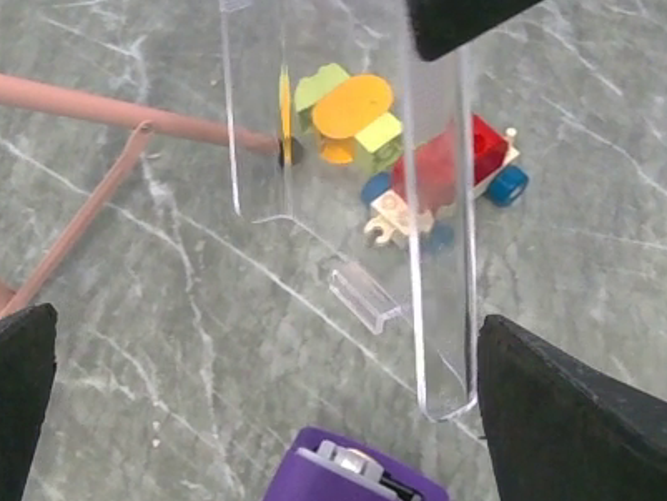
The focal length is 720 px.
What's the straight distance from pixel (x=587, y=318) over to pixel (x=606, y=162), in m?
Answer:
That's roughly 0.120 metres.
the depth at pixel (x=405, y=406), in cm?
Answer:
That's 43.0 centimetres.
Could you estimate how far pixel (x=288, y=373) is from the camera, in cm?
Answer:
Somewhere near 44.1 centimetres.
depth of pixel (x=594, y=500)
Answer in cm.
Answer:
The camera is 9.2 centimetres from pixel (x=594, y=500).
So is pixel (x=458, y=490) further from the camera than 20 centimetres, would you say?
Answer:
Yes
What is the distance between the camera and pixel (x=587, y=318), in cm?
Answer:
45.4 centimetres from the camera.
